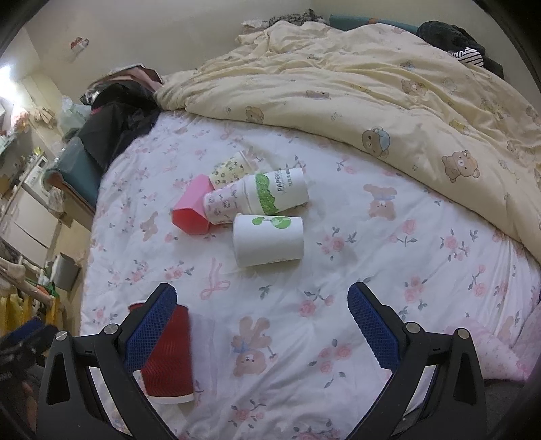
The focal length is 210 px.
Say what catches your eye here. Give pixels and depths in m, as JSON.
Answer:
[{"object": "pink cup", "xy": [191, 212], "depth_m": 0.304}]

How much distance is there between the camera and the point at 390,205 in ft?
0.850

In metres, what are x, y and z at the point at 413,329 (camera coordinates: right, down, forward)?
(0.062, 0.043, 0.060)

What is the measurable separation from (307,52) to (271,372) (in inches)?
36.99

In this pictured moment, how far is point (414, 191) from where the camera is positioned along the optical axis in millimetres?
256

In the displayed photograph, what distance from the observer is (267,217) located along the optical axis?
25.8cm

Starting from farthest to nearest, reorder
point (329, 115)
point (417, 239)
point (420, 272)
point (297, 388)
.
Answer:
point (329, 115)
point (417, 239)
point (420, 272)
point (297, 388)

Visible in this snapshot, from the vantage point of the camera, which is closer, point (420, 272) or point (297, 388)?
point (297, 388)

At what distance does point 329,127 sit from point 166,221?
0.358 meters

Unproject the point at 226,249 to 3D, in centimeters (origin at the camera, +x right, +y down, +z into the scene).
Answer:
(-5.4, 3.7, 31.4)

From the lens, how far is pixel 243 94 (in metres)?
0.454

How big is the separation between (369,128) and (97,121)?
93.7 centimetres

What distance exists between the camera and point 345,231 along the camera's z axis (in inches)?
10.51

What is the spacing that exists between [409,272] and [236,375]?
0.246 meters

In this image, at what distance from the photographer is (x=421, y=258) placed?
20.6 cm

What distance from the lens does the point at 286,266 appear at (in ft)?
0.893

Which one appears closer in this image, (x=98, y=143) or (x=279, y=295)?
(x=279, y=295)

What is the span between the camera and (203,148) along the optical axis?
1.624ft
